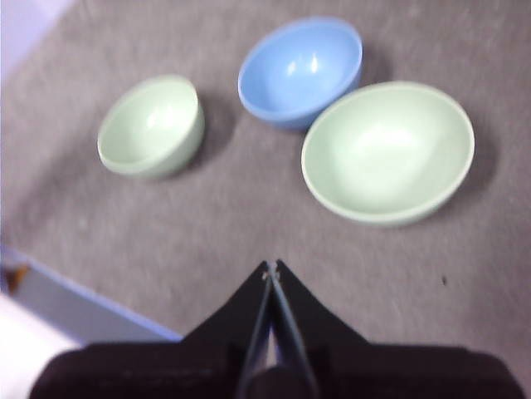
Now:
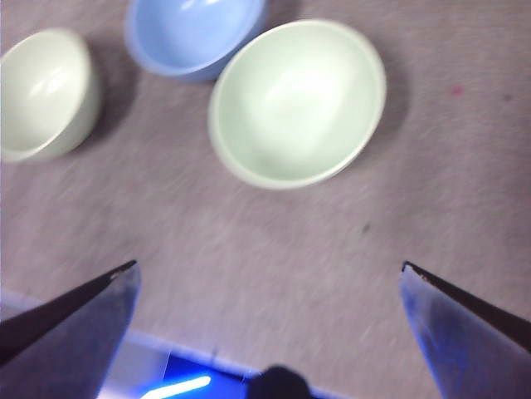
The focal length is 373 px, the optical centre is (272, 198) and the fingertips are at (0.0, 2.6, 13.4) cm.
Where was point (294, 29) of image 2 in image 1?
[388, 91]
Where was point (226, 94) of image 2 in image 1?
[316, 138]
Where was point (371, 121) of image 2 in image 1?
[460, 172]
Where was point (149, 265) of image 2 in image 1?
[219, 280]
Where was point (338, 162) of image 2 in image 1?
[422, 203]
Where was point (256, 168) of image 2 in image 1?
[336, 201]
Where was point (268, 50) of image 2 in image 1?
[361, 106]
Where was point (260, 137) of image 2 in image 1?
[343, 179]
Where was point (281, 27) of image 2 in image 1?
[375, 89]
